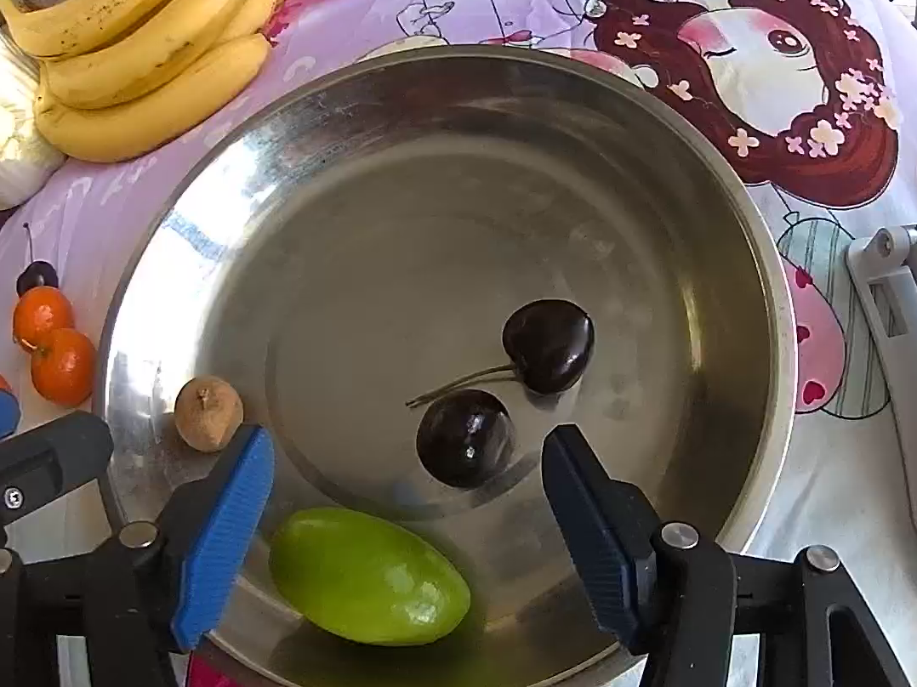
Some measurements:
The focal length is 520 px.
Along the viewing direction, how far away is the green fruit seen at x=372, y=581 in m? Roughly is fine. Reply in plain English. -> The distance between the lens and the green fruit seen at x=372, y=581 is 0.12m.
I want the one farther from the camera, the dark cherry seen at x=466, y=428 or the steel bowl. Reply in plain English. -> Given the dark cherry seen at x=466, y=428 and the steel bowl, the farther one from the lens is the steel bowl.
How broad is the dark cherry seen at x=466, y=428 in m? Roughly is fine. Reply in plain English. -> For the dark cherry seen at x=466, y=428, the width is 0.03m.
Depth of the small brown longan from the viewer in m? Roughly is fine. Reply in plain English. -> In camera coordinates, the small brown longan has a depth of 0.17m.
